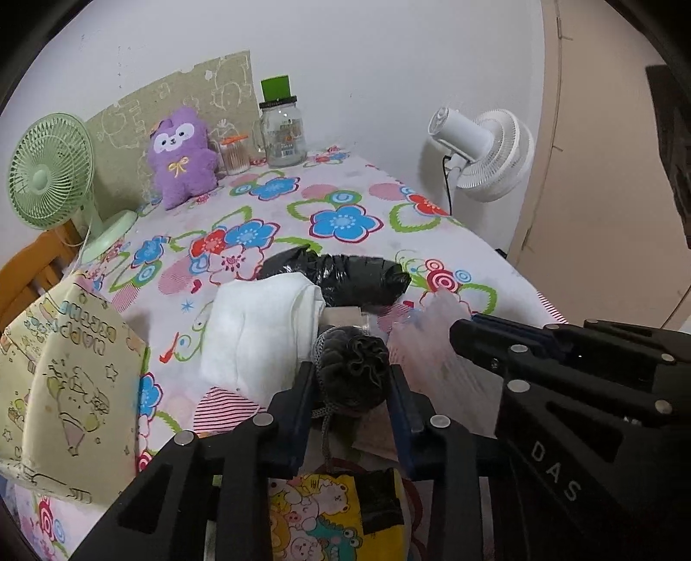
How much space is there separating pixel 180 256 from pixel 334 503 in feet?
1.036

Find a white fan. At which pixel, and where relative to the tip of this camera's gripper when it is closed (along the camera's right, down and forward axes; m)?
(488, 151), offset (0.355, -0.416, 0.395)

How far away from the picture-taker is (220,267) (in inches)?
10.12

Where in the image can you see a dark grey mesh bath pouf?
[356, 367]

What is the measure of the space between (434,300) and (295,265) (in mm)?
110

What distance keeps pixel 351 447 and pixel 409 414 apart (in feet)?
0.236

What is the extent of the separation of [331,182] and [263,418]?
377mm

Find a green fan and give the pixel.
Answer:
(47, 172)

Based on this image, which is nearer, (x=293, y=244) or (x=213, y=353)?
(x=213, y=353)

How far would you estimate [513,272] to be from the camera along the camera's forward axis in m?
0.221

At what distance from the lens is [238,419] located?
14.9 centimetres

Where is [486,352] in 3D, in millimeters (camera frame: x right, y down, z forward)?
(58, 22, 100)

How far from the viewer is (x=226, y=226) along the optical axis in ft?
1.039

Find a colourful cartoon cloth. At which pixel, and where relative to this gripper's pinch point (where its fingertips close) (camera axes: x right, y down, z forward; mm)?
[319, 513], offset (-12, 60, -40)

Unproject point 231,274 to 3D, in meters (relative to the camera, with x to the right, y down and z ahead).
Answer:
(-0.117, -0.027, 0.247)

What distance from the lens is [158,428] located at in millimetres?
140

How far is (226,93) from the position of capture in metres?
0.402

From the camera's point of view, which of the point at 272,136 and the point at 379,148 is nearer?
the point at 272,136

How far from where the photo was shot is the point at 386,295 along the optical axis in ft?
0.594

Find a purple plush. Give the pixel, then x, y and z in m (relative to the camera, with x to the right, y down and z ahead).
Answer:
[184, 157], at (-0.305, -0.268, 0.371)

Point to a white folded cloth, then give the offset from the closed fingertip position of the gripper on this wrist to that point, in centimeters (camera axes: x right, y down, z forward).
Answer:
(258, 332), offset (-4.6, -1.9, 0.1)

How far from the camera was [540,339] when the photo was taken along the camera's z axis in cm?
9.1

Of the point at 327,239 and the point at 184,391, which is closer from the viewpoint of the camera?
the point at 184,391
